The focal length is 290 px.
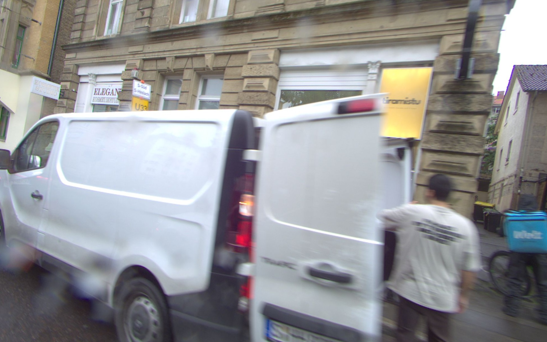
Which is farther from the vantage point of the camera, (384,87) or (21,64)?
(21,64)

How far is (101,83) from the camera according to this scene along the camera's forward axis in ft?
37.7

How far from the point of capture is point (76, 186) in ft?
8.88

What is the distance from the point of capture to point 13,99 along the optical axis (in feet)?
47.7

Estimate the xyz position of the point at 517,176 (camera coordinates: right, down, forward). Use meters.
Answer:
(13.03, 0.30, 15.73)

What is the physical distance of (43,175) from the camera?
303cm

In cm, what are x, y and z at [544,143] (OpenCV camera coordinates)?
(1412, -138, 1541)

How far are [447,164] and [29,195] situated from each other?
19.9ft

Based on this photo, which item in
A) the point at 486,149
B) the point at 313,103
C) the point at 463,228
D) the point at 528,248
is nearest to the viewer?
the point at 313,103

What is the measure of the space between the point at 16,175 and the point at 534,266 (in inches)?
259

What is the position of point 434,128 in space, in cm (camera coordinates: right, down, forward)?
(293, -74, 536)

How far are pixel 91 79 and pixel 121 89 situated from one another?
2.01 m

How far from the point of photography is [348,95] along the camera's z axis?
1640 millimetres

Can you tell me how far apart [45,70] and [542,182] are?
2520cm

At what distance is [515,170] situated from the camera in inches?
639

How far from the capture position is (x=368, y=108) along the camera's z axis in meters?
1.60

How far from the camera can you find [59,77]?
1496 cm

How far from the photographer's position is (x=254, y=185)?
169 centimetres

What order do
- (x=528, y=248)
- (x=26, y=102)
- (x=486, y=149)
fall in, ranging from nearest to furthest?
(x=528, y=248)
(x=486, y=149)
(x=26, y=102)

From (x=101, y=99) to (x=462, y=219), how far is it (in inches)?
489

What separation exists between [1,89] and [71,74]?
531cm

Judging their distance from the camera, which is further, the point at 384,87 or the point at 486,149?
the point at 486,149

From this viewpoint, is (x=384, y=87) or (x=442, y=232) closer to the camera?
(x=384, y=87)
